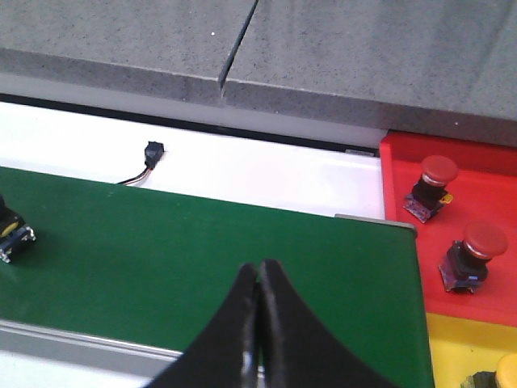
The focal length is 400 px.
Is the yellow tray near (467, 347) most distant from the right or left edge of the photo?
=> Left
After a quarter turn to the right, which edge would the domed red button near (485, 240) be closer to, the top or bottom?
=> Bottom
Which edge of the yellow button near (506, 365), right or left as the camera sees it, should a person grab to hold it at the end farthest from the gripper?
=> Right
